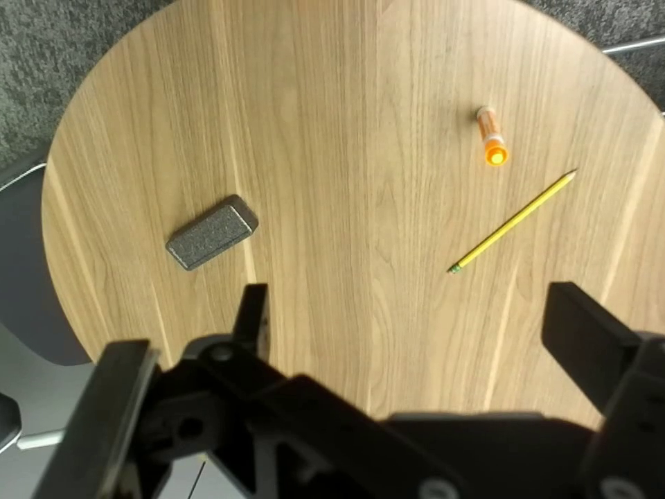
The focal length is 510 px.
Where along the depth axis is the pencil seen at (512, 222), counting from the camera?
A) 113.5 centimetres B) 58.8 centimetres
B
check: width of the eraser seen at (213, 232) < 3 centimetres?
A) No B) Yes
A
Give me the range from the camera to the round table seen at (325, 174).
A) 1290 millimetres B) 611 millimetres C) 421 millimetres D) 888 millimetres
B
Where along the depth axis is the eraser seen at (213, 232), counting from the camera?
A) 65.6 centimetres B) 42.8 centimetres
A
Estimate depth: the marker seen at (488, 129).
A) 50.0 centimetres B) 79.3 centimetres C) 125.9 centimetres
A
